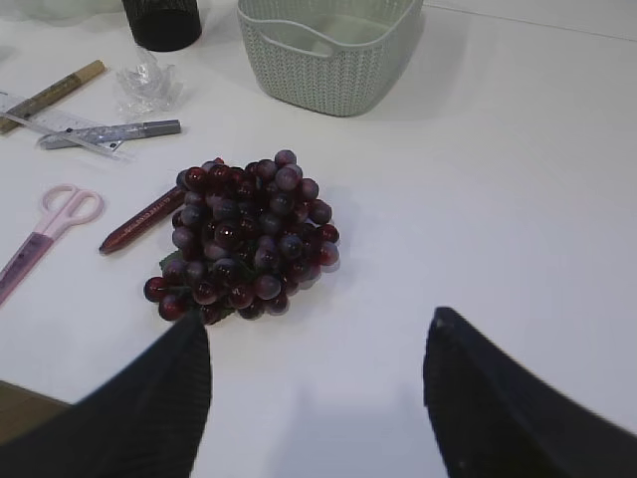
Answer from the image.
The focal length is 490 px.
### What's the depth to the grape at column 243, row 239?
34.3 centimetres

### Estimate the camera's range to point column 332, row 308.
36.6 centimetres

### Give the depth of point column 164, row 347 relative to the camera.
9.8 centimetres

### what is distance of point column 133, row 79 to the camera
52.7 centimetres

